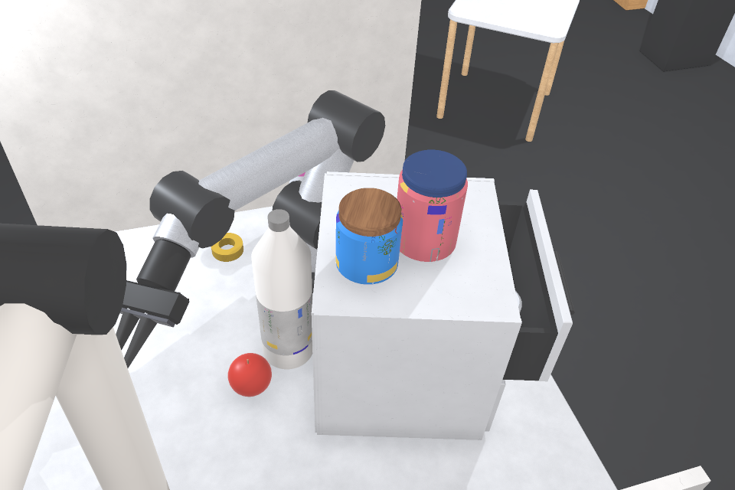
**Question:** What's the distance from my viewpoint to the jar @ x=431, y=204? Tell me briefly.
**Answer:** The camera is 79.0 centimeters from the jar @ x=431, y=204.

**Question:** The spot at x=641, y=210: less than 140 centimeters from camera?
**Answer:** no

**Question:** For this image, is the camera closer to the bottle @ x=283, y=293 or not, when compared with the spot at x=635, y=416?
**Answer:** yes

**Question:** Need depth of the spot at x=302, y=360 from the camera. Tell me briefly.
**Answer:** Close to 109.0 centimeters.

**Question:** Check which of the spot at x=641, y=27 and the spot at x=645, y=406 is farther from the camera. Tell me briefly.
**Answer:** Farther: the spot at x=641, y=27

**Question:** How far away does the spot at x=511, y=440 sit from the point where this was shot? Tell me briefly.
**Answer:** I'd estimate 101.7 centimeters.

